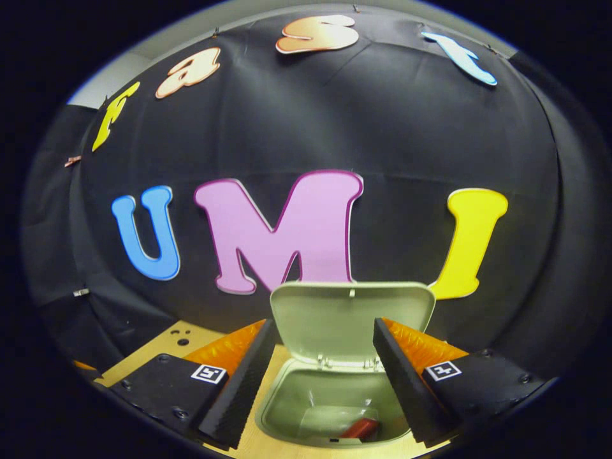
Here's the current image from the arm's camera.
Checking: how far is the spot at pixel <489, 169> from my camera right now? 27.6 centimeters
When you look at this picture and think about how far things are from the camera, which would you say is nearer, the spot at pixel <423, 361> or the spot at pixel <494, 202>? the spot at pixel <423, 361>
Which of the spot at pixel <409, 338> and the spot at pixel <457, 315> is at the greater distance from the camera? the spot at pixel <457, 315>
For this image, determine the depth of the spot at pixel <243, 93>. 33.0 centimeters
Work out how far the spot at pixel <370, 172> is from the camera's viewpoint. 33.8 centimeters
